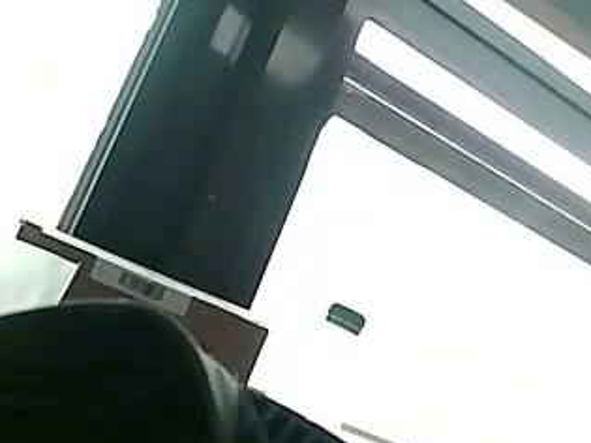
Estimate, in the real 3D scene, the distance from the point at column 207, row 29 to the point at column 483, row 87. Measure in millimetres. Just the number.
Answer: 335
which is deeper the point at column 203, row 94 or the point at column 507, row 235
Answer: point at column 507, row 235
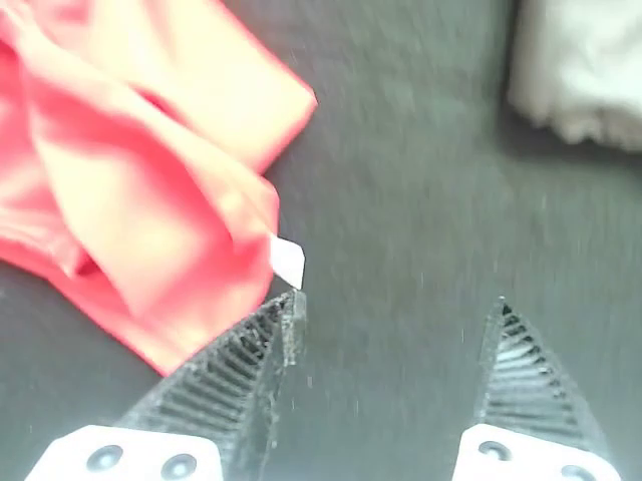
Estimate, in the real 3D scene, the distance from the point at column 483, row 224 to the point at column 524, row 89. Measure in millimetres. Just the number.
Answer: 59
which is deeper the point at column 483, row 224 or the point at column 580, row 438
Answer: point at column 483, row 224
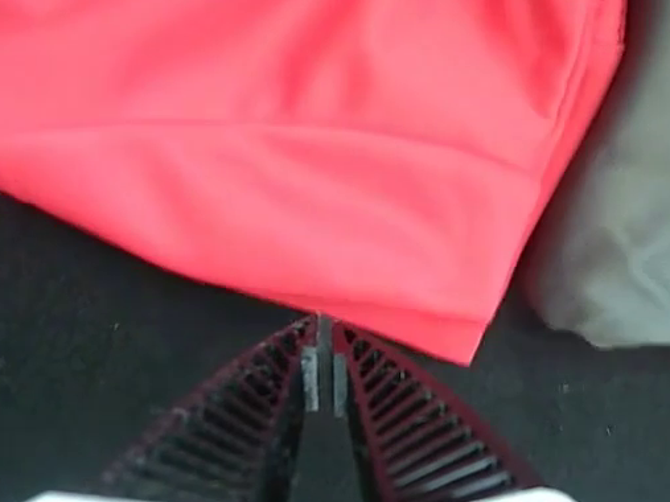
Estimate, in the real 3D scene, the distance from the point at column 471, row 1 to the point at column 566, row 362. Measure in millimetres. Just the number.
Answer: 118
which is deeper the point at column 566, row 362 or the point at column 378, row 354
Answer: point at column 566, row 362
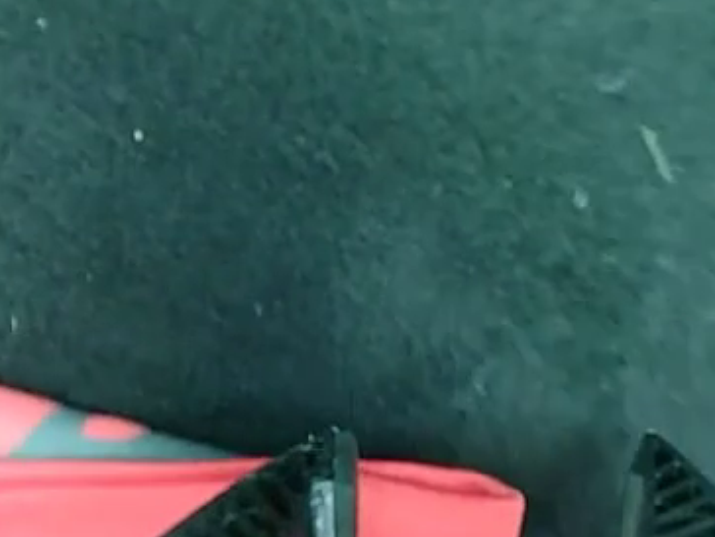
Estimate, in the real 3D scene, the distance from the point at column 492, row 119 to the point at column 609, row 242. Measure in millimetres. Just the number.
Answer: 23
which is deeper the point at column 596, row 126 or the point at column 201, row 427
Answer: point at column 201, row 427
